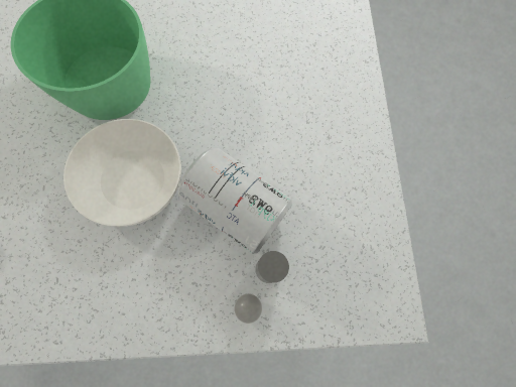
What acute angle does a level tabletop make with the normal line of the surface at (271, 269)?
90 deg
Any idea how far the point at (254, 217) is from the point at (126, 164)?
19.2 centimeters
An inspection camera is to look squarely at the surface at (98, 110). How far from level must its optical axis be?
11 deg
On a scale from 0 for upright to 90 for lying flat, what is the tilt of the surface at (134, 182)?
90 deg
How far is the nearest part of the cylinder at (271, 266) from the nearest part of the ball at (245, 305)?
1.8 centimeters
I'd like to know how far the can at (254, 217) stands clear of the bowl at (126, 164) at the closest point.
0.7 centimeters
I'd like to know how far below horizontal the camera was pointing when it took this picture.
73 deg
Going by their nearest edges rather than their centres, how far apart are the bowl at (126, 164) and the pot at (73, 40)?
1.7 centimeters
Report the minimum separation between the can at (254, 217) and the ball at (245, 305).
4.4 centimeters
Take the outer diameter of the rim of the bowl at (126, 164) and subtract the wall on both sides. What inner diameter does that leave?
12.7 centimeters
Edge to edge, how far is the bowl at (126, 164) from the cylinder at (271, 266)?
12.1 centimeters
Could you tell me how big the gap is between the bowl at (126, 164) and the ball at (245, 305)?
13.0 centimeters
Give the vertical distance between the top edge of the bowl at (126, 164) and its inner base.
3.4 centimeters
